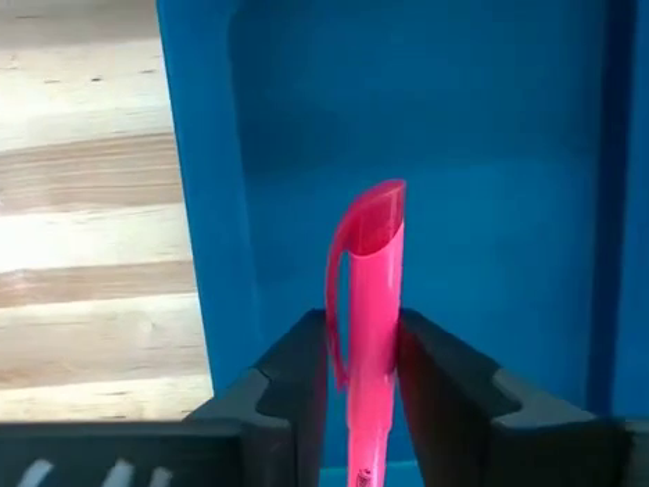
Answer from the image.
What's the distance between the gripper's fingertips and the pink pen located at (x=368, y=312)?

14 millimetres

